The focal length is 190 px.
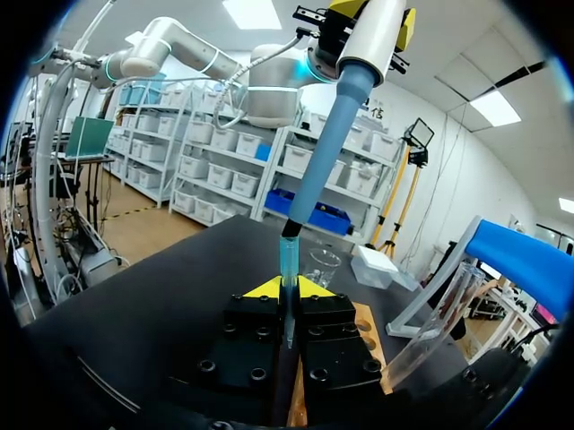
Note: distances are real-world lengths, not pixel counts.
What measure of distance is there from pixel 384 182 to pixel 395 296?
5.448 ft

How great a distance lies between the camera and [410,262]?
2185 millimetres

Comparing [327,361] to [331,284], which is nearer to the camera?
[327,361]

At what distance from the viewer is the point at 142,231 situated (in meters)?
1.476

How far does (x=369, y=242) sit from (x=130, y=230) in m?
2.420

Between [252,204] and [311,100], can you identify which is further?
[311,100]

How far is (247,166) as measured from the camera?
2302 mm

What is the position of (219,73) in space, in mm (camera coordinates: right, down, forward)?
(-240, -456, 482)

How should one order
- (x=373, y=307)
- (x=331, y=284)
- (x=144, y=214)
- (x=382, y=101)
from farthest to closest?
(x=382, y=101) > (x=144, y=214) > (x=331, y=284) > (x=373, y=307)

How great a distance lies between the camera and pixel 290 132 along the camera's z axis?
1.789 m

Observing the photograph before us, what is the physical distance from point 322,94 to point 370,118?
69.2cm

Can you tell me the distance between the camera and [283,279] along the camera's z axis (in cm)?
10.7

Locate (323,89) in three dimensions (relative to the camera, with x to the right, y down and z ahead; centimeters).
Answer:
(42.2, -157.0, 208.3)

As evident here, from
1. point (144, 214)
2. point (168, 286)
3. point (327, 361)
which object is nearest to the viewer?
point (327, 361)

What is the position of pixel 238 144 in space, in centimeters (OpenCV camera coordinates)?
(-57.0, -70.4, 191.3)

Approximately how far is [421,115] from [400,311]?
105.53 inches

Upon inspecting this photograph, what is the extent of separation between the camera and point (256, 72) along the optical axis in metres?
0.277

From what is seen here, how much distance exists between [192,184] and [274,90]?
2463 millimetres

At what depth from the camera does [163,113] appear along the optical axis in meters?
2.352

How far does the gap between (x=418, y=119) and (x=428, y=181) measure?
44.47 inches

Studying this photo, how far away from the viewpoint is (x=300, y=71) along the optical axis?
275 millimetres

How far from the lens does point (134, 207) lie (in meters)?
1.833

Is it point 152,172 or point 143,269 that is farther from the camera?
point 152,172
